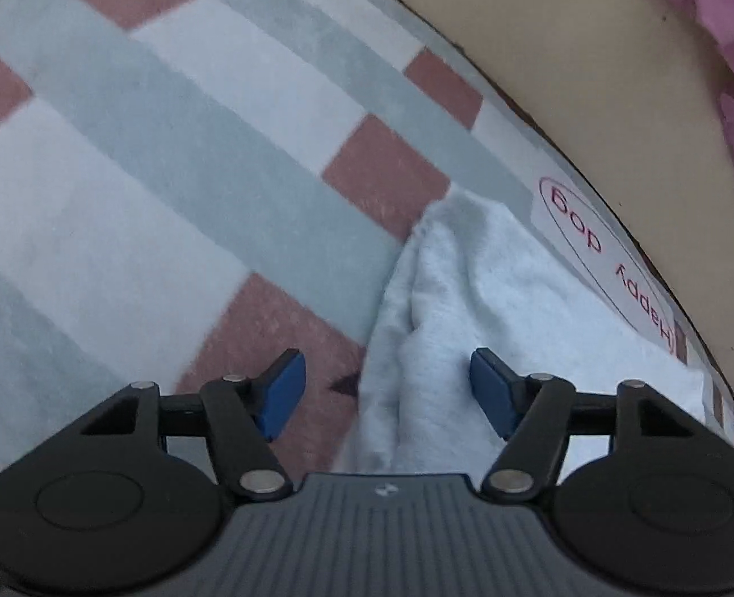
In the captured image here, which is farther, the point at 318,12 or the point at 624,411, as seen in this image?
the point at 318,12

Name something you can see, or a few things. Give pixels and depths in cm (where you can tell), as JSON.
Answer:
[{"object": "bed", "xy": [606, 79], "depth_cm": 31.0}, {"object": "folded white garment", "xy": [498, 301]}, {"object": "checked blanket", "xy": [152, 182], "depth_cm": 16.1}]

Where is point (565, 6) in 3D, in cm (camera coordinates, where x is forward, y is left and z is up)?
(27.0, -16.9, 24.9)

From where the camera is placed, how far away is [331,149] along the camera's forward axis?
227mm

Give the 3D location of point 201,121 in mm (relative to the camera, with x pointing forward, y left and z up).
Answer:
(184, 83, 85)

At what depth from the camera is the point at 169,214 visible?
16.2 cm

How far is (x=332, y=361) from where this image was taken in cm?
18.4

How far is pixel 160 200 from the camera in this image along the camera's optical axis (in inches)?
6.33

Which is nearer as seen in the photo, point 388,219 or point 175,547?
point 175,547

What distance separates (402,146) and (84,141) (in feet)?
0.626

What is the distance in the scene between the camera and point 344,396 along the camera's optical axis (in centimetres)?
18.1

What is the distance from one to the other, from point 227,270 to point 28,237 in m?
0.088

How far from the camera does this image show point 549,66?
1.065 ft

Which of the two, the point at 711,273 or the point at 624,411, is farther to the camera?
the point at 711,273

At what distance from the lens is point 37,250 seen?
0.409 feet

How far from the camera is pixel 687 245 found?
39.6cm

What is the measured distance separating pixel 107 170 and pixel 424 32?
314 mm

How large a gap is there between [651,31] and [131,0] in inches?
15.96
